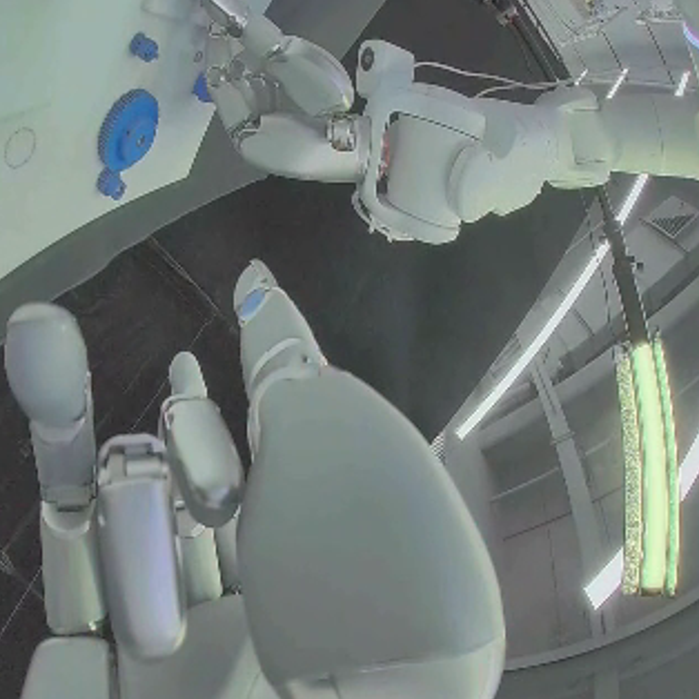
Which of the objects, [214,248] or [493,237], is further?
[493,237]

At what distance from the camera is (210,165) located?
1.290 feet

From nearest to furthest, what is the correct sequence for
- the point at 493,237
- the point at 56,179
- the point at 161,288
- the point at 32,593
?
the point at 56,179
the point at 32,593
the point at 161,288
the point at 493,237

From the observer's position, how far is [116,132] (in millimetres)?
163

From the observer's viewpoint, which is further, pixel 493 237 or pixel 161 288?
pixel 493 237

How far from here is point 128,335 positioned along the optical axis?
0.643 metres

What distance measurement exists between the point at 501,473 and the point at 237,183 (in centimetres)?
276.8

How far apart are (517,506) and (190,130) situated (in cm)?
286.2

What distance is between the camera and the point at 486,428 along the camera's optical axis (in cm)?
287.4

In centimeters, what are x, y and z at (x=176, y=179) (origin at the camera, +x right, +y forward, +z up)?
(-20.6, 32.3, 18.5)

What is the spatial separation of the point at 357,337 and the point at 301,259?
0.988ft

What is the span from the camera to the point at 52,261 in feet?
0.576

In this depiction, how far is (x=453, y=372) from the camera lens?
1231 mm

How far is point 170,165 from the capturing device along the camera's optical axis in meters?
0.290

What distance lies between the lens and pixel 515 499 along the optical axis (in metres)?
2.317

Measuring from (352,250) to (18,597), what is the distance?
1.212 meters

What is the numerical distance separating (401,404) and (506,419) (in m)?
2.144

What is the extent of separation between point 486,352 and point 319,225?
30.76 inches

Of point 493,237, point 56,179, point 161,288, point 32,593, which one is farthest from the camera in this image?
point 493,237

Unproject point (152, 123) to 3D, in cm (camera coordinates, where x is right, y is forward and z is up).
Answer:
(-14.9, 19.1, 16.0)

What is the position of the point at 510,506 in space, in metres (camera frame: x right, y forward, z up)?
(1.447, 2.311, -0.996)

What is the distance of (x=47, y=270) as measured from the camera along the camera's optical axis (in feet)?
0.574

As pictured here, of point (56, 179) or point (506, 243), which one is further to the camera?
point (506, 243)
